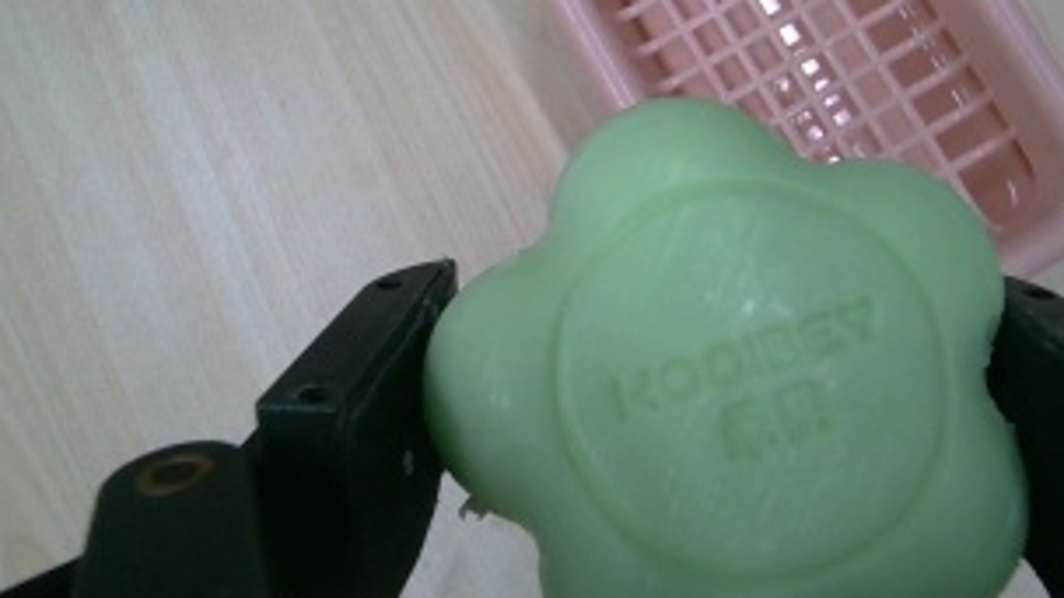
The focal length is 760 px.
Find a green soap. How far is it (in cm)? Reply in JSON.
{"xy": [712, 403], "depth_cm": 6.7}
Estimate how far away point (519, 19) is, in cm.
19.5
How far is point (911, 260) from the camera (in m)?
0.07
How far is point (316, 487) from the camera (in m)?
0.07
